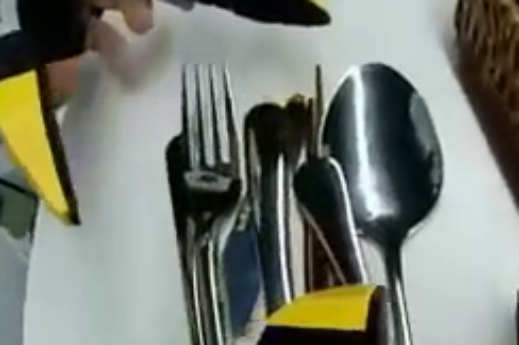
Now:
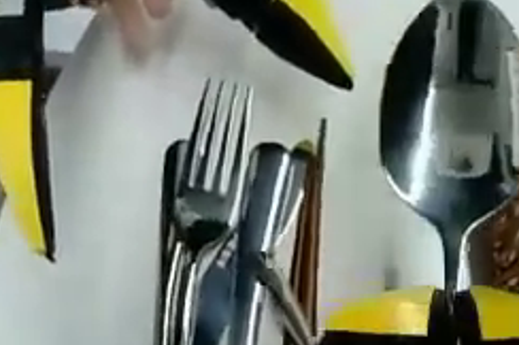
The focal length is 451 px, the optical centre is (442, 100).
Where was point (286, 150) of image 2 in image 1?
[279, 107]
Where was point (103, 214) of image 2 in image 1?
[121, 229]
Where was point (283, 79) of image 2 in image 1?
[262, 56]
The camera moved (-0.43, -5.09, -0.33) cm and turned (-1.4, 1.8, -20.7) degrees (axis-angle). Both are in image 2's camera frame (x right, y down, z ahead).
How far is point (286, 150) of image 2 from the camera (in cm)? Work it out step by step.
In image 1: (279, 107)
Lens distortion: too large to triangulate
Depth: about 19.2 cm
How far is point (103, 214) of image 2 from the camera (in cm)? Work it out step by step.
In image 1: (121, 229)
Lens distortion: too large to triangulate
Depth: about 15.0 cm
